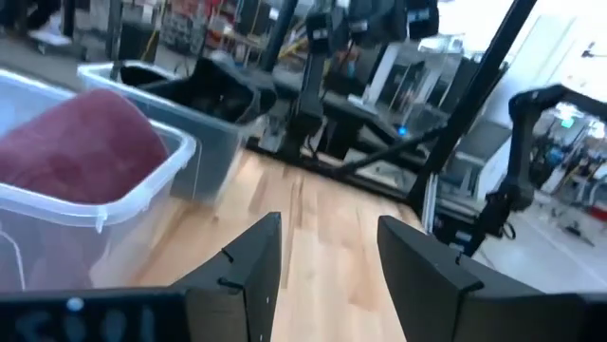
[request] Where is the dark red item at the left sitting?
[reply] It's in the clear plastic bin.
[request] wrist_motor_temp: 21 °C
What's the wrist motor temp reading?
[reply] 21 °C
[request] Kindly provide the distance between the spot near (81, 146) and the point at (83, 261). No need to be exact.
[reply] 0.1 m.
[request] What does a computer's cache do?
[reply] It keeps frequently used data close at hand so it can be accessed faster.
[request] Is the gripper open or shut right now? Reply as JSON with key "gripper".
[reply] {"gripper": "open"}
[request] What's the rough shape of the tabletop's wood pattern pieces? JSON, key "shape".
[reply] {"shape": "rectangular strips"}
